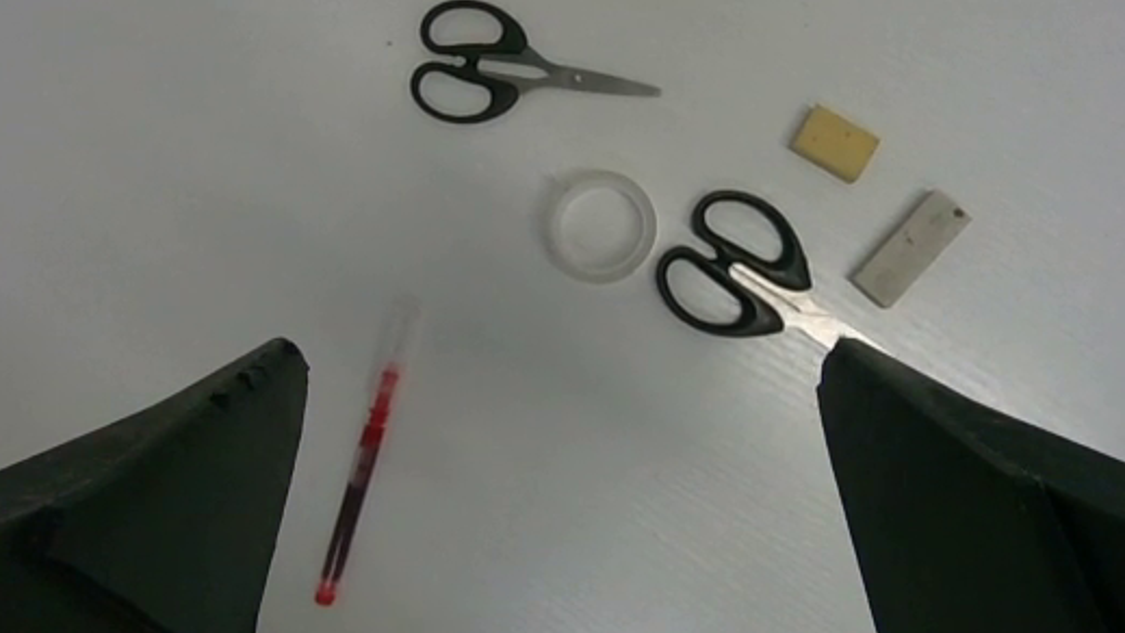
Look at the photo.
Operator: In image pixel coordinates, with x growing rightward, does the beige eraser @ [833, 141] have a smaller x value than the red pen @ [360, 480]?
Robot: no
Operator: If the red pen @ [360, 480] were moved slightly rightward in the frame, would it get farther from the beige eraser @ [833, 141] in the image?
Robot: no
